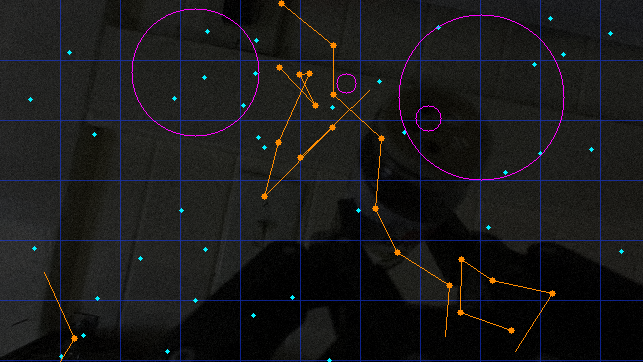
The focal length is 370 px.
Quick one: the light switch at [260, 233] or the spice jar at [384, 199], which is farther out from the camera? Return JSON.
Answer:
{"result": "light switch"}
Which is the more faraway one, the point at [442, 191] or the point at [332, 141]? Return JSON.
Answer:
{"result": "point at [332, 141]"}
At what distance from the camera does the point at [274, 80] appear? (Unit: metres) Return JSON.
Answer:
{"result_m": 0.344}
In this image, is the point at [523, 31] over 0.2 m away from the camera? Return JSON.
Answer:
{"result": true}
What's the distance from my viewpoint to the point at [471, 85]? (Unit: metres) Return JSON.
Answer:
{"result_m": 0.368}
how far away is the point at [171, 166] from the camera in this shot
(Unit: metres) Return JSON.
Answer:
{"result_m": 0.349}
